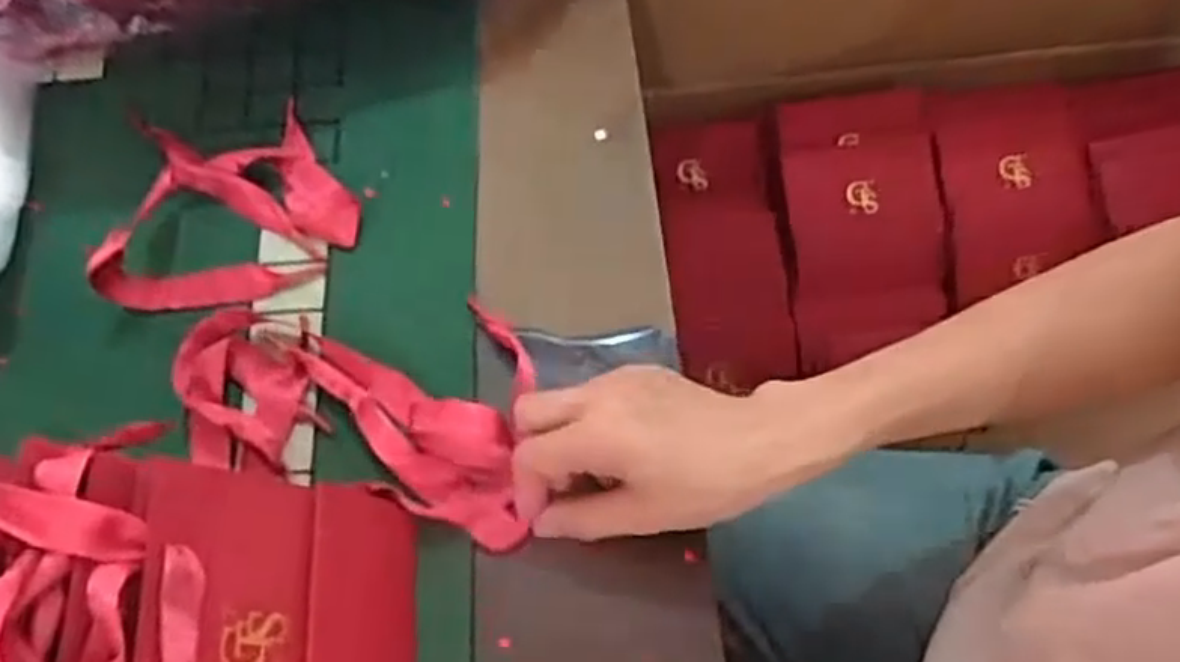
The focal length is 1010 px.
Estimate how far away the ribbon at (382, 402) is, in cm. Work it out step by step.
Edge pixels: (171, 378), (529, 527)
Real size ~ 19.8 cm
Apparent size = sqrt((529 - 171)**2 + (527 - 378)**2) = 388 px
Depth = focal length * real size / apparent size = 1010 * 19.8 / 388 = 51.5 cm
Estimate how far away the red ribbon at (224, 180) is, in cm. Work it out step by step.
Edge pixels: (99, 245), (356, 245)
Real size ~ 14.4 cm
Apparent size = 356 - 99 = 257 px
Depth = focal length * real size / apparent size = 1010 * 14.4 / 257 = 56.6 cm
